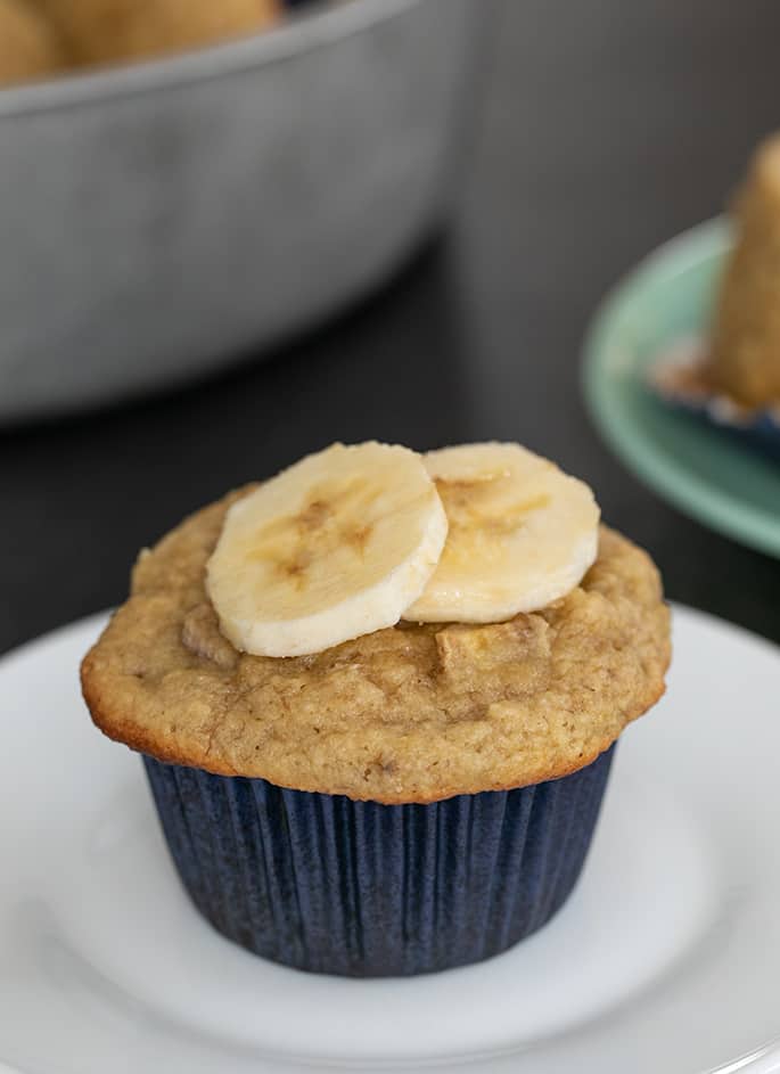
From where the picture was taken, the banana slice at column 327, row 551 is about 12 in away.
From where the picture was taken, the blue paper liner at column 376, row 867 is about 12 in away.
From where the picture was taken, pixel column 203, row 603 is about 12 in away.
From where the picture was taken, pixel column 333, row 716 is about 12 in away.
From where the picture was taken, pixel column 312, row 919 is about 12 in away.
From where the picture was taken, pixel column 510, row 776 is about 11 in away.
